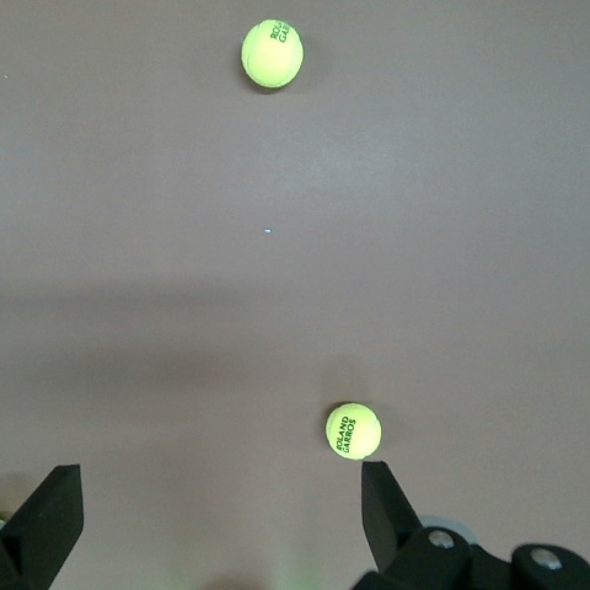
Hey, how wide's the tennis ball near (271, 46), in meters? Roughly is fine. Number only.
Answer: 0.07
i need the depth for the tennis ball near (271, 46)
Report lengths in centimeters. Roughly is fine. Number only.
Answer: 51
